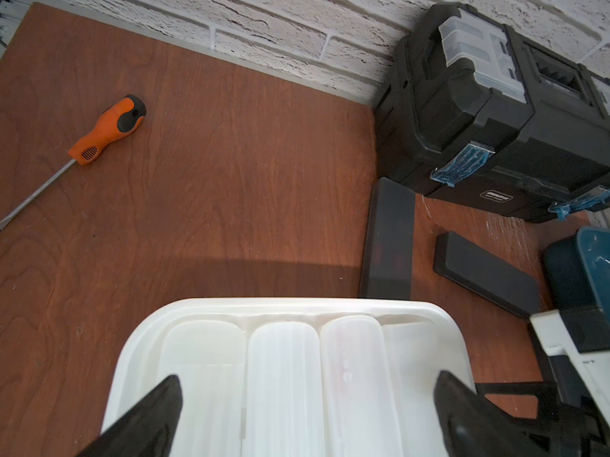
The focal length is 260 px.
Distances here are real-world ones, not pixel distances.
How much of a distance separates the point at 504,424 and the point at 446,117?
0.324 m

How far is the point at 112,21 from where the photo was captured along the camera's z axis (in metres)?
0.426

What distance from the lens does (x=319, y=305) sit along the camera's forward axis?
267 millimetres

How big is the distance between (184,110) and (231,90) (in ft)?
0.269

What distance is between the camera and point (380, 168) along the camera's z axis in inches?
17.15

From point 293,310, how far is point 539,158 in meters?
0.384

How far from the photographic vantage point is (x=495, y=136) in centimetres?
32.3

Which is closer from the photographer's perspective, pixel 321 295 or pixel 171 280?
pixel 171 280

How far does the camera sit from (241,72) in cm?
43.7

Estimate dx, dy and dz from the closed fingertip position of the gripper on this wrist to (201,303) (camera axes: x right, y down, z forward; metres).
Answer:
(-0.095, 0.010, 0.138)

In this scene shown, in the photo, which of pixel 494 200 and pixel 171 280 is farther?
pixel 494 200

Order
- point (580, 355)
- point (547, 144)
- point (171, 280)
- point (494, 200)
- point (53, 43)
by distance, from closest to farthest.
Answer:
point (580, 355) < point (171, 280) < point (547, 144) < point (53, 43) < point (494, 200)

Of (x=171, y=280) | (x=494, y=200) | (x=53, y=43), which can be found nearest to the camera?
(x=171, y=280)

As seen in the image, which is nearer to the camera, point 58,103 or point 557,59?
point 58,103

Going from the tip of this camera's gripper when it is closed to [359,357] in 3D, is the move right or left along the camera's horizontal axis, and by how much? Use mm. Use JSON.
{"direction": "right", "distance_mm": 58}

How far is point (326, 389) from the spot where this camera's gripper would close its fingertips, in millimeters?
196

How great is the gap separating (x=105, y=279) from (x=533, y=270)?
684mm

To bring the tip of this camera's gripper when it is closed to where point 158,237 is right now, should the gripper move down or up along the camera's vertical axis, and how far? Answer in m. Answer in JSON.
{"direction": "up", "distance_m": 0.042}

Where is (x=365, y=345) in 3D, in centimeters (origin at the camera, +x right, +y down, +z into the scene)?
(6.9, 12.5, 28.7)

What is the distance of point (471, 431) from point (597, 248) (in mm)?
712

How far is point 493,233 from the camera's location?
482mm

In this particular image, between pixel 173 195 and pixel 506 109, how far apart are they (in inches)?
16.51

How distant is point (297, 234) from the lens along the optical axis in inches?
14.38

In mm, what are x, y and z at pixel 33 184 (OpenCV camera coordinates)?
(-301, -45, 292)

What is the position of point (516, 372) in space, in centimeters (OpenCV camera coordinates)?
(33.4, 21.3, 39.0)

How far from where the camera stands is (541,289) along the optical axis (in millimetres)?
468

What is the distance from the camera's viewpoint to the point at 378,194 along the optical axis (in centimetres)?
40.3
